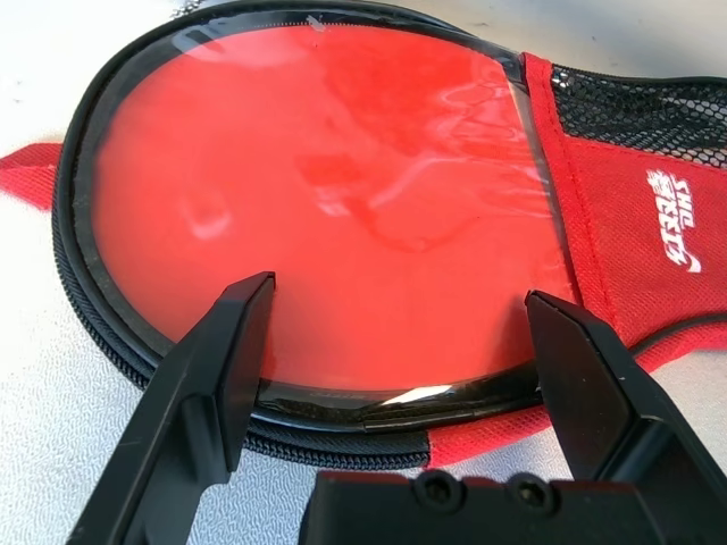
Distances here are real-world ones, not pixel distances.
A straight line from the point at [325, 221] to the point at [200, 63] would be 8 cm long.
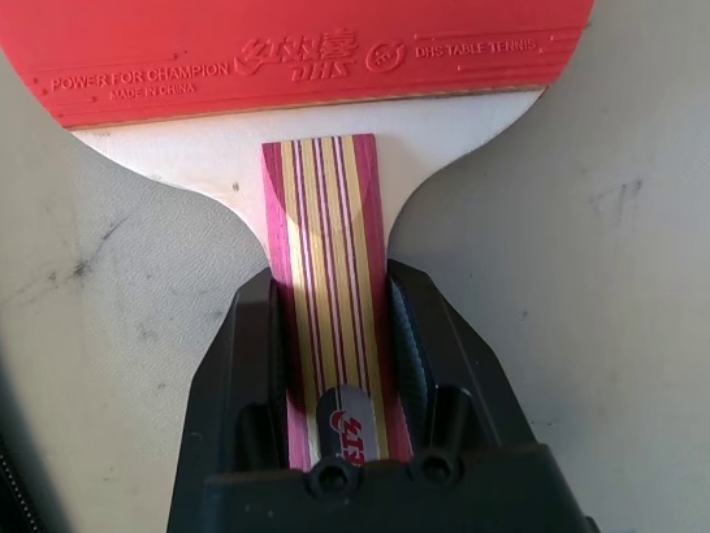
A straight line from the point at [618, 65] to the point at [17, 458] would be 20 cm long.
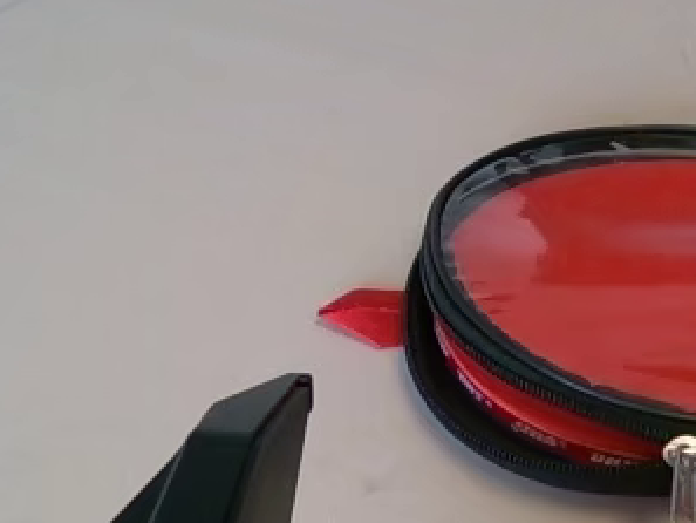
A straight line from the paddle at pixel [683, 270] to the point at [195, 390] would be 15 cm long.
